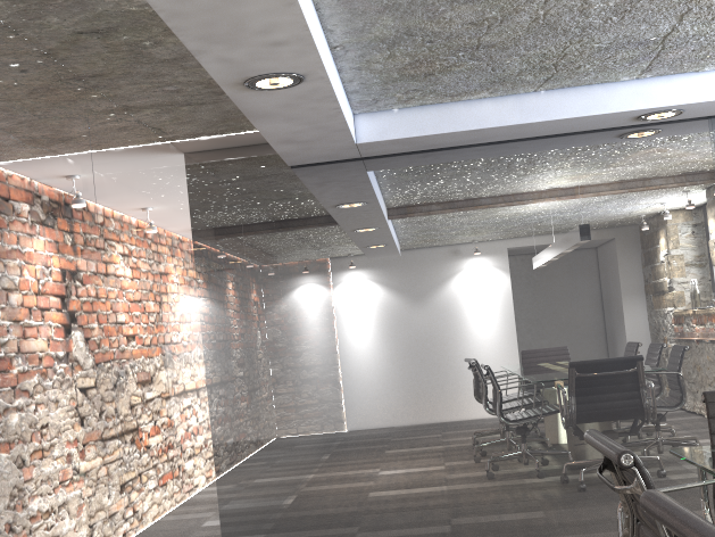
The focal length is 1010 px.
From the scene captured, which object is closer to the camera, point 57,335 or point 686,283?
point 57,335

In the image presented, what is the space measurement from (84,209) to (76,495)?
1.00m

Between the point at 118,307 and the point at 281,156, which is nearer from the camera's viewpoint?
the point at 118,307

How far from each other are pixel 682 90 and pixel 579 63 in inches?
26.2

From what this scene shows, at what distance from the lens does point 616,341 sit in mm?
4923

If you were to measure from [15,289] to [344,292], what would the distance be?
2390 mm

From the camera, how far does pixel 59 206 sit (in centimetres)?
325

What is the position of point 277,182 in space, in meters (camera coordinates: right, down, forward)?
(-0.40, -0.43, 5.09)

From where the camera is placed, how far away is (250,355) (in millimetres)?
5047

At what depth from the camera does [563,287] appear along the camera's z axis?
16.3ft

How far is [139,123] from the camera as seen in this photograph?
4.34 m

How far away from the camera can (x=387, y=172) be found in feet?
16.6

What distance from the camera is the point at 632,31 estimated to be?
150 inches

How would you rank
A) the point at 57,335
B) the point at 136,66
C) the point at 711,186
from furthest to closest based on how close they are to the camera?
the point at 711,186 > the point at 136,66 > the point at 57,335

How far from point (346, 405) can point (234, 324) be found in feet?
2.27

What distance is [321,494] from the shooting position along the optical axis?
4.98 meters

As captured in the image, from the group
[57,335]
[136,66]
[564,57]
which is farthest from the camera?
[564,57]

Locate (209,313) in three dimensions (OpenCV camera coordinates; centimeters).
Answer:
(-75, 23, 508)

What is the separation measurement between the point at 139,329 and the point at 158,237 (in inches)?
23.4

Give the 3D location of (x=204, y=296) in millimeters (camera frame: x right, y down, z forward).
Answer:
(-778, 141, 5084)

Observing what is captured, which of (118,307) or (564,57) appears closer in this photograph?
(118,307)

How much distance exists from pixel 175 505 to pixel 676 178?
9.27ft

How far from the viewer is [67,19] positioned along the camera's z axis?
9.84ft
